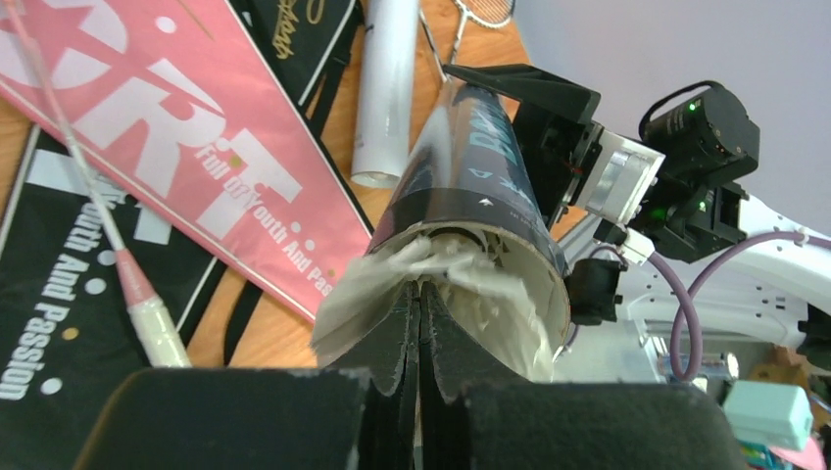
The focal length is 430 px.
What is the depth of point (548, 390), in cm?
3.3
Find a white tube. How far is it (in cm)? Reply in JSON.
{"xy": [385, 95], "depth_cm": 49.3}
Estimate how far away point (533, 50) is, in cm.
81.0
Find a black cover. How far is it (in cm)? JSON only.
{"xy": [71, 348], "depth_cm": 32.3}
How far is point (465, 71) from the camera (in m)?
0.322
